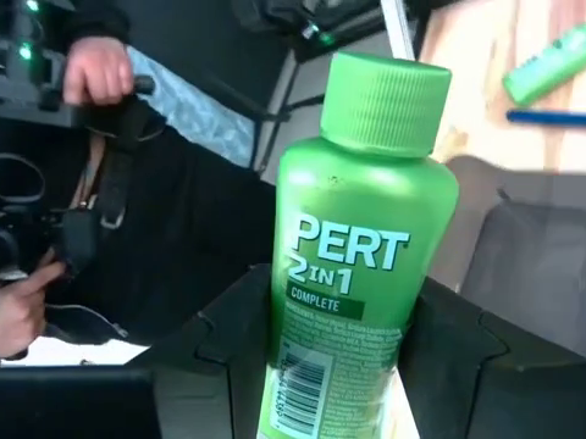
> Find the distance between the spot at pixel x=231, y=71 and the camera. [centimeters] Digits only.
233.9
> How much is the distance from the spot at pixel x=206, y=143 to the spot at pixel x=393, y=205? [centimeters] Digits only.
222.4
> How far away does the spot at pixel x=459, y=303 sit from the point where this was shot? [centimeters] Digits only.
8.0
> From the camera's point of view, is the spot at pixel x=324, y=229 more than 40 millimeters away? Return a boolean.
True
